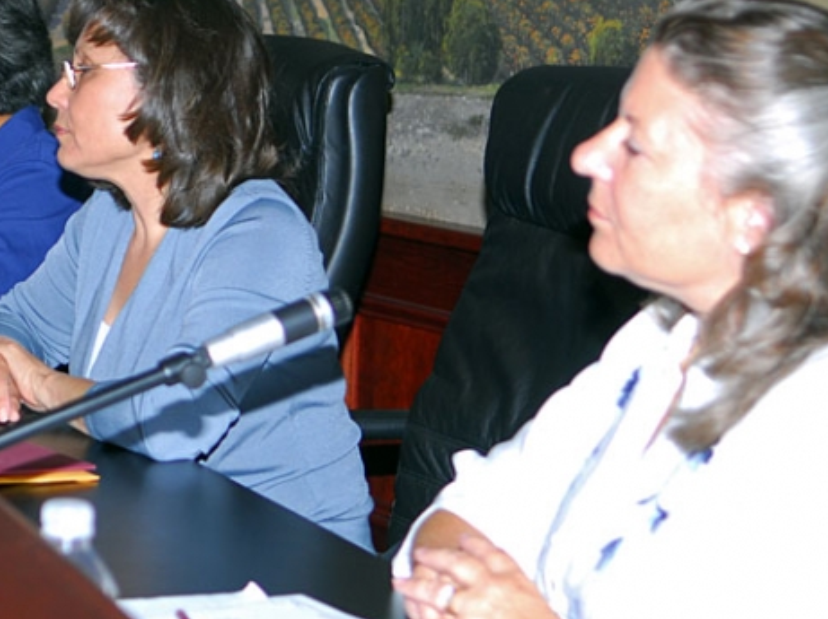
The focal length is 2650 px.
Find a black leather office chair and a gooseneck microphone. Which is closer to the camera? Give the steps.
Black leather office chair: at (518, 286), depth ≈ 321.0 cm
Gooseneck microphone: at (182, 368), depth ≈ 238.7 cm
Depths: 238.7 < 321.0
Closer: gooseneck microphone
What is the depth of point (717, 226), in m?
2.370
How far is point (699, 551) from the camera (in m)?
2.290
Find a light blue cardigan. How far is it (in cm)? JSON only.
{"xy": [189, 309], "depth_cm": 311.7}
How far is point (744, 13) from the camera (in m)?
2.369
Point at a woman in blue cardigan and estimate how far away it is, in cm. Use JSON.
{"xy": [175, 257], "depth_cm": 323.5}
